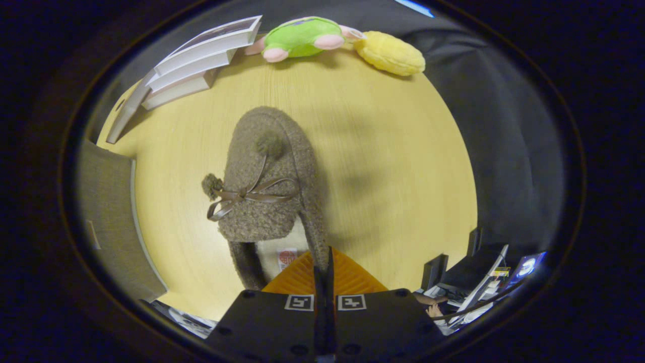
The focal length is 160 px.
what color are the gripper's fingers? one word Orange
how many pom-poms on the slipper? Two pom-poms
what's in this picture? A fisheye view of a light wooden table with a fuzzy brown slipper near the gripper, and a white shelf-like rack, a green and pink plush and a yellow plush-looking item along the far edge.
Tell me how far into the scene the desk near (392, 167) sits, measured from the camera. about 0.228 m
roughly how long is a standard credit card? A standard credit card is about 8.6 cm long.
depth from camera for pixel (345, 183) about 0.207 m
